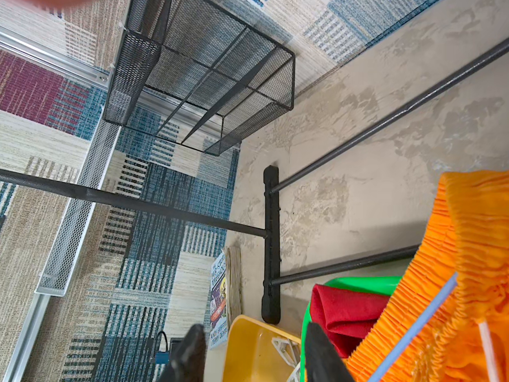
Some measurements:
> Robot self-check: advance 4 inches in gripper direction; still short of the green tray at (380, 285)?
Yes
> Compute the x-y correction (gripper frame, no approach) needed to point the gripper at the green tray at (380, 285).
5.2 inches to the right / 5.3 inches down
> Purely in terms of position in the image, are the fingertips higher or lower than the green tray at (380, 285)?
Lower
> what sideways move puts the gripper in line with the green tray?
5.2 inches to the right
